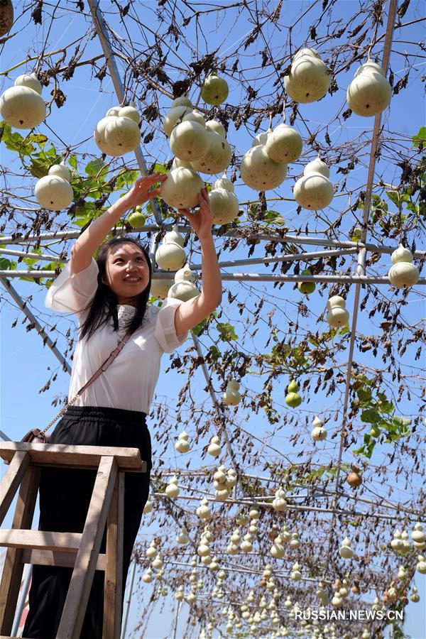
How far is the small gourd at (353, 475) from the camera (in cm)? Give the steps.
Edges: (353, 465), (353, 488)
Physical size ≈ 26.1 cm
Size in pixels = 488 − 465 = 23 px
Focal length ≈ 640 px
Distance from the camera = focal length × physical size ÷ size in pixels = 640 × 26.1 ÷ 23 = 726.3 cm
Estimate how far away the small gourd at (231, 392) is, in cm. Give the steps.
Edges: (233, 379), (233, 406)
Physical size ≈ 22.6 cm
Size in pixels = 406 − 379 = 27 px
Distance from the camera = focal length × physical size ÷ size in pixels = 640 × 22.6 ÷ 27 = 535.7 cm
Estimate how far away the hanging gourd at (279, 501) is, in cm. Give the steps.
Edges: (280, 487), (281, 511)
Physical size ≈ 30.8 cm
Size in pixels = √((281 − 280)² + (511 − 487)²) = 24 px
Distance from the camera = focal length × physical size ÷ size in pixels = 640 × 30.8 ÷ 24 = 821.3 cm
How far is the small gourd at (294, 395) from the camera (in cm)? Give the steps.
Edges: (290, 382), (297, 407)
Physical size ≈ 20.9 cm
Size in pixels = √((297 − 290)² + (407 − 382)²) = 26 px
Distance from the camera = focal length × physical size ÷ size in pixels = 640 × 20.9 ÷ 26 = 514.5 cm
